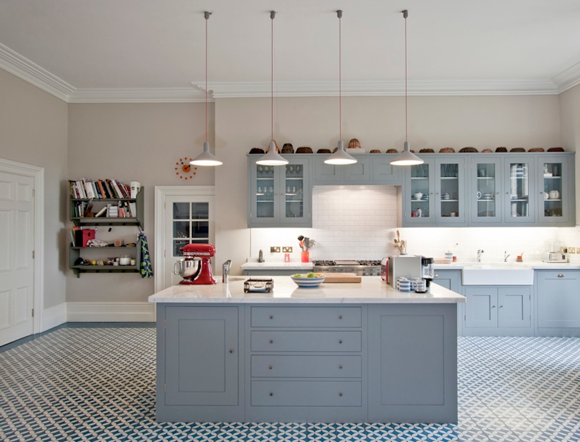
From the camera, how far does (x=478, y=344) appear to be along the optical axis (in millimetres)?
4902

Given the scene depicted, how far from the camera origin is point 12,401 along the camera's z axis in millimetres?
3408

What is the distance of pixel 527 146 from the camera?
5.79 m

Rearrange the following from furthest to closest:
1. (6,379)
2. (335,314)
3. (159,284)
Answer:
(159,284), (6,379), (335,314)

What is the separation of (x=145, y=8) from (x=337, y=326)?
3374mm

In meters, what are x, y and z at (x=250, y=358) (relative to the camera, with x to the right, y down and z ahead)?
(-0.30, 1.04, 3.03)

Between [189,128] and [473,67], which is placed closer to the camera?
[473,67]

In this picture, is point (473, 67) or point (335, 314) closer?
point (335, 314)

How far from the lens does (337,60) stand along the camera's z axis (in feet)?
16.4

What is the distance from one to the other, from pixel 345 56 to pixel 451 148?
80.4 inches

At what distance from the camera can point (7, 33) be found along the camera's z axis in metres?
4.29

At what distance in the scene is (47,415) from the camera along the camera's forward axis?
10.4 ft

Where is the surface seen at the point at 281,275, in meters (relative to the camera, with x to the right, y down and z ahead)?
(-0.12, 0.73, 5.37)

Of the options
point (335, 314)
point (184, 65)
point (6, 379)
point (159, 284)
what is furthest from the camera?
point (159, 284)

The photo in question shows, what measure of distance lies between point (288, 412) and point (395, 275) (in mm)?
1350

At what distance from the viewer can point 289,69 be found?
529 centimetres

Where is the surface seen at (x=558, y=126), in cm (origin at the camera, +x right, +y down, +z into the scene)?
(387, -136, 577)

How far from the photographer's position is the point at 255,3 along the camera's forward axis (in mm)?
3719

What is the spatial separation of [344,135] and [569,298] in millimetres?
3697

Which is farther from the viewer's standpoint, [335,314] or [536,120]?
[536,120]

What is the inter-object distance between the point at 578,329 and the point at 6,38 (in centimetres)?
774

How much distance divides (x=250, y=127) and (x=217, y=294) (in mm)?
3429

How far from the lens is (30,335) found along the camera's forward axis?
5.39m
